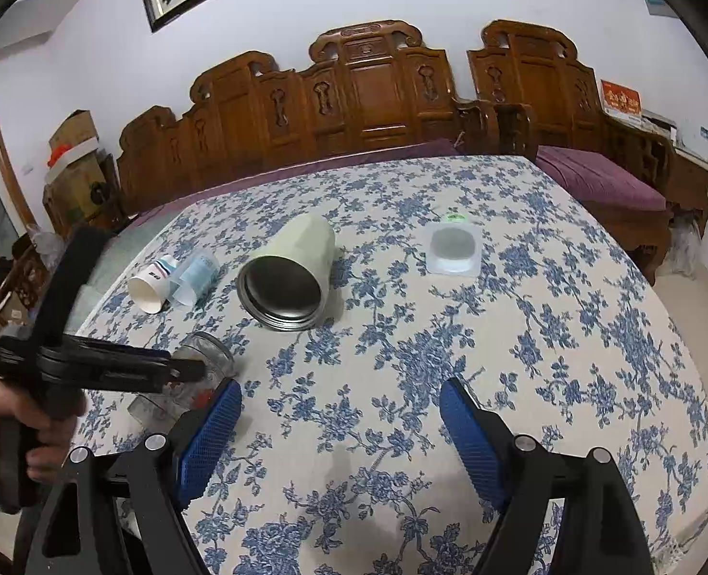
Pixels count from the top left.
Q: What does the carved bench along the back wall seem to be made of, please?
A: Dark brown wood
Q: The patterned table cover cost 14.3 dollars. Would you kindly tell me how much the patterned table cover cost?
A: The patterned table cover cost 14.3 dollars.
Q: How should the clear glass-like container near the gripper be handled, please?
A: Grip it gently and steadily
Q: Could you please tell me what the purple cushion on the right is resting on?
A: A carved wooden chair
Q: Straight-line distance, the spot at 558,317 to the spot at 539,201?
A: 28.6 cm
